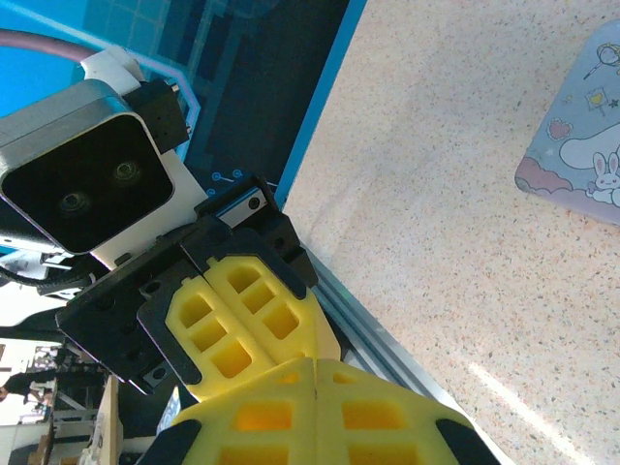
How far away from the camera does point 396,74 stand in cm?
56.3

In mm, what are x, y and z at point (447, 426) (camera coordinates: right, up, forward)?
(22, -31, 61)

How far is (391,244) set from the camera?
1.645 feet

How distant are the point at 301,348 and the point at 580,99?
0.281 metres

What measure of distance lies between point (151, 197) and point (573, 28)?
1.383ft

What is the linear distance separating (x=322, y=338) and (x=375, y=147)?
0.485 metres

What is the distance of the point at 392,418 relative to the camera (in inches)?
2.81

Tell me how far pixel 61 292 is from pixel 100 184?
181 mm

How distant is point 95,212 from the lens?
4.85 inches

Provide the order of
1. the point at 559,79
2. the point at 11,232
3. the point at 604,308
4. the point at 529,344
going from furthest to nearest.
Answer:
the point at 559,79 → the point at 529,344 → the point at 604,308 → the point at 11,232

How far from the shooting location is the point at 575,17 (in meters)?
0.359

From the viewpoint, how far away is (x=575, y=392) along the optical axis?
299 mm

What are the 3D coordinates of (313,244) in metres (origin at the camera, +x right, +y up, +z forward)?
(0.003, -0.014, 0.658)

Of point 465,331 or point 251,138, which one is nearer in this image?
point 465,331

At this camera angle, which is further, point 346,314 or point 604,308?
point 346,314

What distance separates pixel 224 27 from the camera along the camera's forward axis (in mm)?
671

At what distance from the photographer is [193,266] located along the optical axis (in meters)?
0.144
